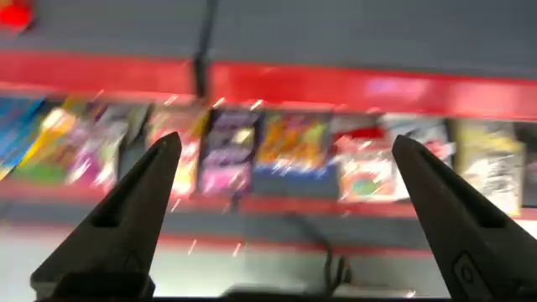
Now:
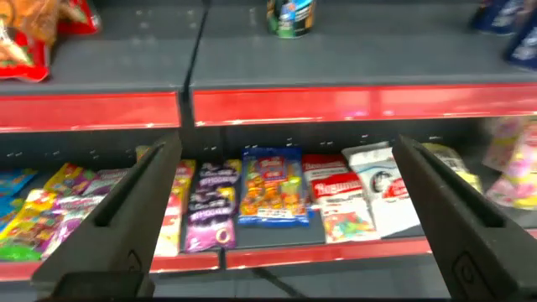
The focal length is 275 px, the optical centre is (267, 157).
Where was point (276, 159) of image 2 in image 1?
hidden
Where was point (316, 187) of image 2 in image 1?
[341, 139]
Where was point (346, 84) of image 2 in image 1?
[410, 70]
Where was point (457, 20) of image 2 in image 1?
out of view
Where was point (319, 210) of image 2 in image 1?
[340, 164]
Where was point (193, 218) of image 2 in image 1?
[209, 160]
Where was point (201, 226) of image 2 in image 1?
[218, 168]
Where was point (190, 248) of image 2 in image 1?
[207, 188]
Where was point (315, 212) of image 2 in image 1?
[335, 165]
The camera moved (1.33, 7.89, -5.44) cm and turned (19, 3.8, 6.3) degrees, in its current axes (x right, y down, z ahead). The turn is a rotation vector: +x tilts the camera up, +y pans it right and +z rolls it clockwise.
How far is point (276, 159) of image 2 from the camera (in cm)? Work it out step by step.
Match in image 1: hidden, so can't triangulate
Depth by eye ≈ 73.4 cm
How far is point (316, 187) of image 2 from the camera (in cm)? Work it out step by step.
Match in image 1: (341, 139)
Lens distortion: small
Without the rotation = (341, 139) rotated by (-19, -3.8, -6.3) degrees = (326, 224)
Shift in y = 224 - 187 = 37 px
Pixels from centre = 224 - 157 = 67 px
Depth = (focal length * move down - pixels from centre * move ahead) / shift = (275 * 7.89 - 67 * (-5.44)) / 37 = (2169.75 - (-364.48)) / 37 = 2534.23 / 37 = 68.5 cm
